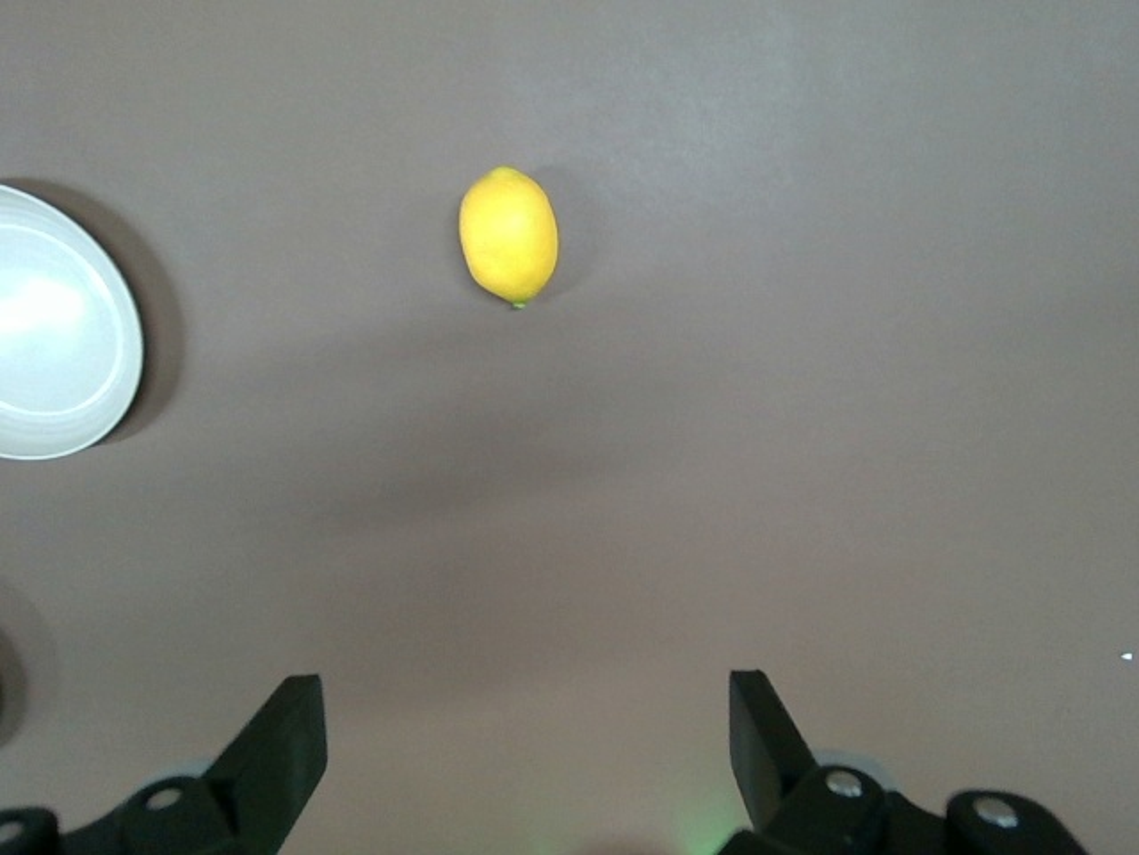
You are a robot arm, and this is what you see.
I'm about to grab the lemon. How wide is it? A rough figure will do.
8 cm
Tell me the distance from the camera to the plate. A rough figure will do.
50 cm
